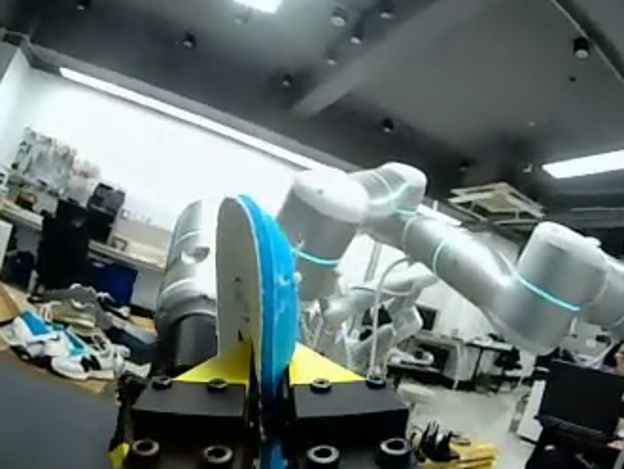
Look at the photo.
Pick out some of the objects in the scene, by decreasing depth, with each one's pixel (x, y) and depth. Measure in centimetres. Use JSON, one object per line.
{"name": "black office chair", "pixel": [505, 364], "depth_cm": 532.8}
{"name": "black office chair", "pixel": [63, 252], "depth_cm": 316.1}

